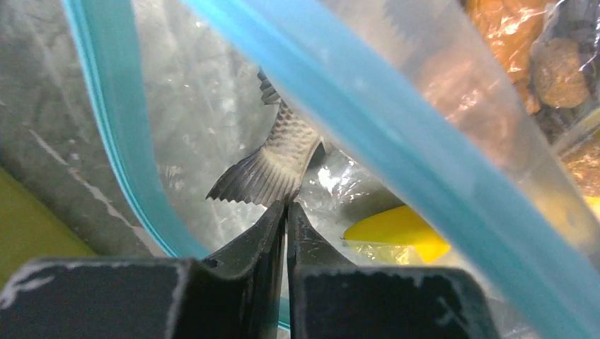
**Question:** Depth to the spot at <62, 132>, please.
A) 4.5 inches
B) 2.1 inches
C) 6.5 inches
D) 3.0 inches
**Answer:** C

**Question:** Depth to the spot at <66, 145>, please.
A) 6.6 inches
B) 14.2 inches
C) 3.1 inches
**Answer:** A

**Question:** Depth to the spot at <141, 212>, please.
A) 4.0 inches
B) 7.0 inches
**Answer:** B

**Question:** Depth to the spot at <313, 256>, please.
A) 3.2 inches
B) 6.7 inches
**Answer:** A

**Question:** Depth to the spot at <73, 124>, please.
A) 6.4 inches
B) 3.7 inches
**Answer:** A

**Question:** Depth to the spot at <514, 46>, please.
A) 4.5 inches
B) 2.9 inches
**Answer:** A

